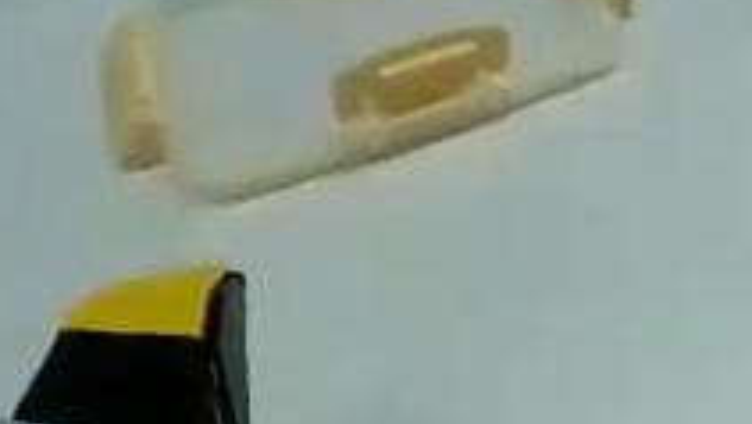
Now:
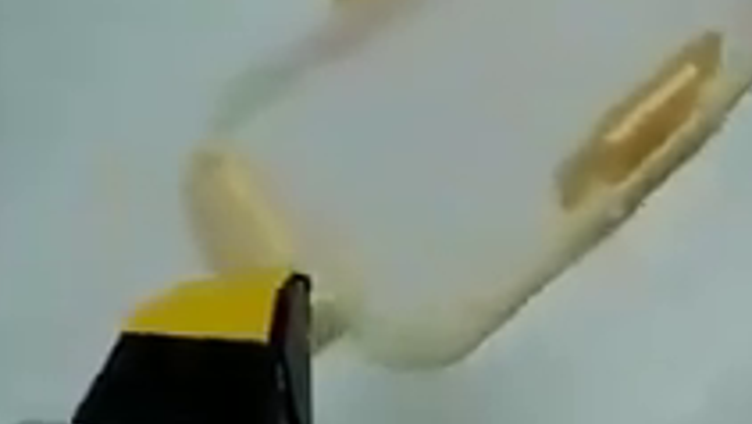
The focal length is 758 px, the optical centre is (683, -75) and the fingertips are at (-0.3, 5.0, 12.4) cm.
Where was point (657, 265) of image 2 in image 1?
[413, 193]
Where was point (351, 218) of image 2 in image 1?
[204, 99]
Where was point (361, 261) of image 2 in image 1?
[198, 124]
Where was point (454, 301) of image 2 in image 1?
[244, 169]
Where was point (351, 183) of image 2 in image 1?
[216, 74]
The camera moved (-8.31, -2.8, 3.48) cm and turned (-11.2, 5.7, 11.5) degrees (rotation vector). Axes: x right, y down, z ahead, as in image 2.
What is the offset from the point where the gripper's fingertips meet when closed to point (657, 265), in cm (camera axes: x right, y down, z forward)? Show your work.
In image 1: (413, 193)
Lens distortion: too large to triangulate
Depth ≈ 17.4 cm
Right of the camera ≈ -0.6 cm
Down from the camera ≈ 8.4 cm
From the fingertips = (right, down, depth) - fingertips = (-0.6, 8.4, 17.4) - (-0.3, 5.0, 12.4) = (-0.3, 3.4, 5.0) cm
Between the fingers? no
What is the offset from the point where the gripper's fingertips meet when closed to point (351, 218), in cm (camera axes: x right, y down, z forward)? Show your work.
In image 1: (204, 99)
Lens distortion: too large to triangulate
Depth ≈ 17.4 cm
Right of the camera ≈ -8.7 cm
Down from the camera ≈ 7.7 cm
From the fingertips = (right, down, depth) - fingertips = (-8.7, 7.7, 17.4) - (-0.3, 5.0, 12.4) = (-8.4, 2.7, 5.0) cm
Between the fingers? no
